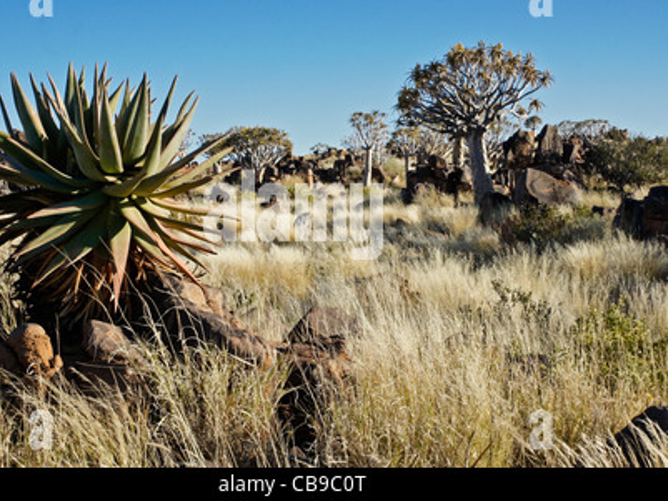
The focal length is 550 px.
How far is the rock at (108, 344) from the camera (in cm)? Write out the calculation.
Edge pixels: (83, 349), (136, 349)
True size: about 28.7 cm
Size in pixels = 136 - 83 = 53 px
Distance from the camera = focal length * true size / size in pixels = 550 * 28.7 / 53 = 297.8 cm
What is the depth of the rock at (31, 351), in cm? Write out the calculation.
Edge pixels: (19, 325), (52, 377)
True size: about 32.1 cm
Size in pixels = sqrt((52 - 19)^2 + (377 - 325)^2) = 62 px
Distance from the camera = focal length * true size / size in pixels = 550 * 32.1 / 62 = 284.8 cm
